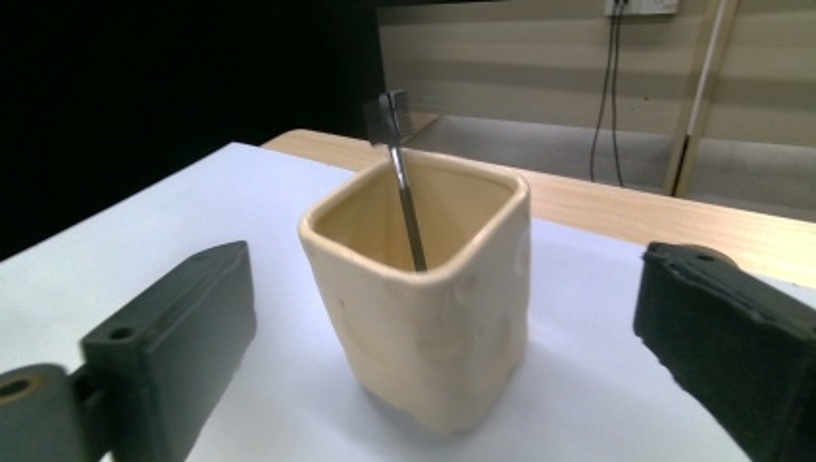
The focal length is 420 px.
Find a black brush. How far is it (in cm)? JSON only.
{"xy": [389, 129], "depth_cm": 20.4}
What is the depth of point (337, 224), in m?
0.20
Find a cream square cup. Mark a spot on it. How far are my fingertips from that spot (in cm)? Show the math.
Where the fingertips would meet: at (439, 262), depth ≈ 11.2 cm
Cream square cup: at (432, 324), depth ≈ 14.8 cm
Ahead = object depth − fingertip depth = 14.8 − 11.2 = 3.6 cm
Right of the fingertips ≈ 0.0 cm
Down from the fingertips ≈ 2.5 cm
Distance = √(ahead² + right² + down²) = √(3.6² + 0.0² + 2.5²) = 4.4 cm
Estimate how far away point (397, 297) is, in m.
0.14
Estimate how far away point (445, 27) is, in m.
1.45
